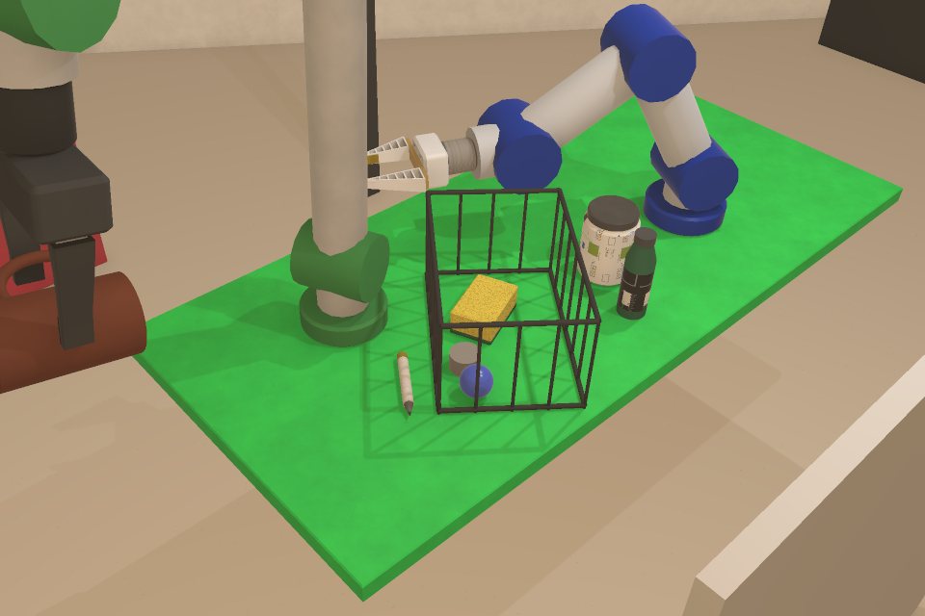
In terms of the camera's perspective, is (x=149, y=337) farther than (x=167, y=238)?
No

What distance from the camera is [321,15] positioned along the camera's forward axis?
1.000m

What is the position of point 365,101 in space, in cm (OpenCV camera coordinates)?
(-11.5, -24.5, 108.9)

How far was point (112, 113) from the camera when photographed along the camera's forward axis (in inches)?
141.04

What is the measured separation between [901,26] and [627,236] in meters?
3.338

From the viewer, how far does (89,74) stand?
3823 millimetres

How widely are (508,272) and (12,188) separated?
0.852m

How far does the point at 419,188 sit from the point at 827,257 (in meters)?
2.127

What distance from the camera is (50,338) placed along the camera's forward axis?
687mm

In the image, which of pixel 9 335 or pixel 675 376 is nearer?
pixel 9 335

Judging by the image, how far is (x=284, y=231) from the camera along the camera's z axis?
9.910 feet

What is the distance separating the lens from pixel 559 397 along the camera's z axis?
119.6 centimetres

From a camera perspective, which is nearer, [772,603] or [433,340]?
[772,603]

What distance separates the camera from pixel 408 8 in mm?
4114

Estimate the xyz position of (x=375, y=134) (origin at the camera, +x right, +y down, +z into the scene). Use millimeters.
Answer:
(-290, -578, 3058)

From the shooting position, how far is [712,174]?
1.420m

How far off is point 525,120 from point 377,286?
32.9 centimetres
